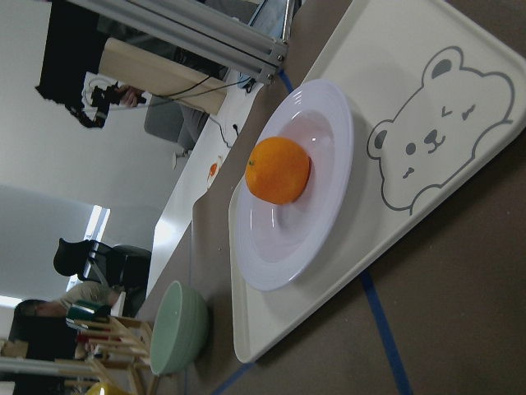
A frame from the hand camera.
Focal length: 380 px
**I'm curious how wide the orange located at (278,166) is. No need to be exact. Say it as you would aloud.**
Seven centimetres

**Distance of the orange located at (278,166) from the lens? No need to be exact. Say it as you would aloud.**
Thirty-nine centimetres

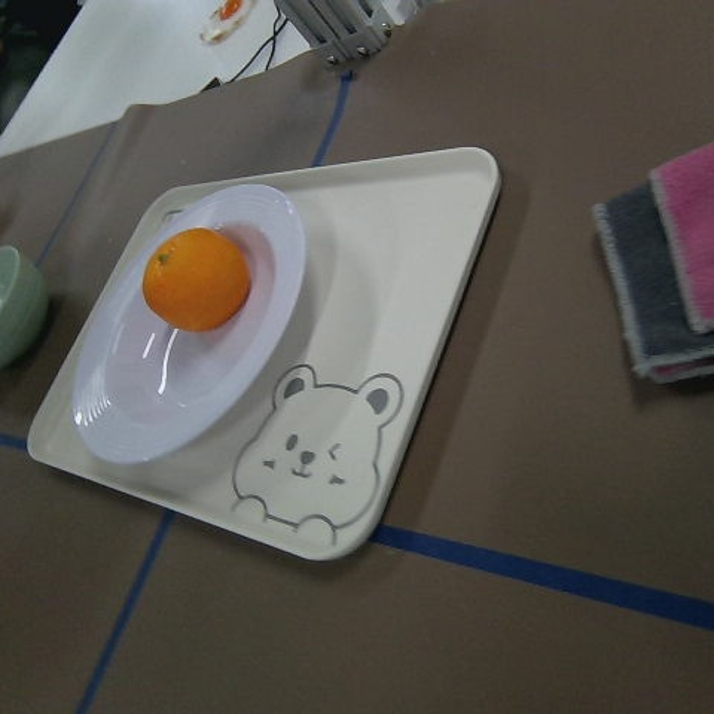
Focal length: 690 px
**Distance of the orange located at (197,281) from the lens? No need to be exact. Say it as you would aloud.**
Forty-three centimetres

